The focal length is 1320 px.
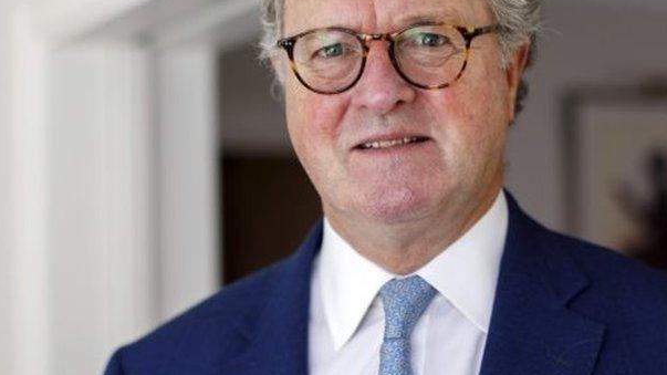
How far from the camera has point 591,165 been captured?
5.60m

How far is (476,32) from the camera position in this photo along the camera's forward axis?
1426mm

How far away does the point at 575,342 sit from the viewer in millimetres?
1427

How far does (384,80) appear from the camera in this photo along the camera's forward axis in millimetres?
1391

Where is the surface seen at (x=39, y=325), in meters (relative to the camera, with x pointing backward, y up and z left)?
(-2.66, -0.28, 0.59)

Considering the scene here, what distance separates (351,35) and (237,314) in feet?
1.44

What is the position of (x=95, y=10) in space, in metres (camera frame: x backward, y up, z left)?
(-2.42, 0.32, 0.43)

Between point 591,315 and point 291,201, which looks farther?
point 291,201

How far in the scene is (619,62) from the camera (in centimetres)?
571

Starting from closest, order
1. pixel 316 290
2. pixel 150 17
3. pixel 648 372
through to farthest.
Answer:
pixel 648 372 < pixel 316 290 < pixel 150 17

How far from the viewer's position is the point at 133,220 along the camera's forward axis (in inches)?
105

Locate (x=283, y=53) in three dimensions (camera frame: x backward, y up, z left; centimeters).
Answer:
(-154, 16, 6)

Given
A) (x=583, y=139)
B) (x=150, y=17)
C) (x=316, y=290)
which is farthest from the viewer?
(x=583, y=139)

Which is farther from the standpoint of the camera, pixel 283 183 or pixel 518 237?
pixel 283 183

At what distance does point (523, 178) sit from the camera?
549 cm

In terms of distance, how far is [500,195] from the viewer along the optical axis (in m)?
1.57

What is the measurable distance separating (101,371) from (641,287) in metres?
1.48

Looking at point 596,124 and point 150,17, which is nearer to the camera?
point 150,17

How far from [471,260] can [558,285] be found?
10cm

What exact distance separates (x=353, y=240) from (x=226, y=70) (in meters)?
3.87

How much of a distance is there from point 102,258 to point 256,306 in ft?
3.47

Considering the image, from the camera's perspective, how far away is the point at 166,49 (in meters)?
2.74

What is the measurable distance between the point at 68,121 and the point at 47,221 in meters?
0.20
